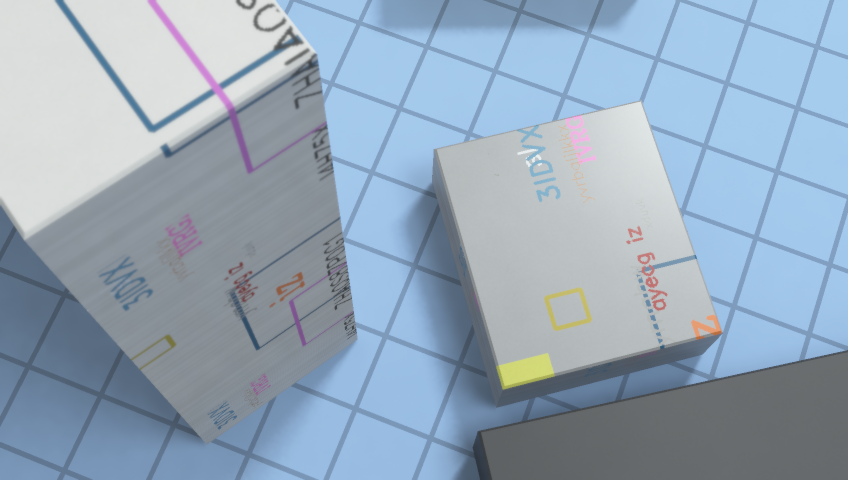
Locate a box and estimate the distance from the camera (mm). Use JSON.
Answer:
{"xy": [572, 253], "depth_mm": 402}

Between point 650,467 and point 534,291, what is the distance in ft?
0.216

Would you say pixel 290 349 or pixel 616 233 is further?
pixel 616 233

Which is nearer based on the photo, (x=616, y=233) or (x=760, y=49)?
(x=616, y=233)

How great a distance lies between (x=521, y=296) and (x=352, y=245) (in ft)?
0.228

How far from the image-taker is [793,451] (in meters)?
0.380

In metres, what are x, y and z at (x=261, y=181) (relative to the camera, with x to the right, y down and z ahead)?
(-0.034, -0.012, 0.257)

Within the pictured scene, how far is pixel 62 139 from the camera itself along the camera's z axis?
21.8 cm

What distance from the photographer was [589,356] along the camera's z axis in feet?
1.281

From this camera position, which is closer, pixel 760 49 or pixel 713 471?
pixel 713 471

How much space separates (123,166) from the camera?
216 mm

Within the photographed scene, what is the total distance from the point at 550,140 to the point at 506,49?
0.197 feet

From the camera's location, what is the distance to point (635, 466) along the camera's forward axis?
37.8cm

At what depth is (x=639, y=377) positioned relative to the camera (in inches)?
16.53

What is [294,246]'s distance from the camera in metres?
0.303

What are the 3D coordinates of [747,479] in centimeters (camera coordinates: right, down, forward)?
(9.9, 7.3, 37.7)

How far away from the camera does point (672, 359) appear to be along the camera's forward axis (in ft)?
1.363

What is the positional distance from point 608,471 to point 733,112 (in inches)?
5.94
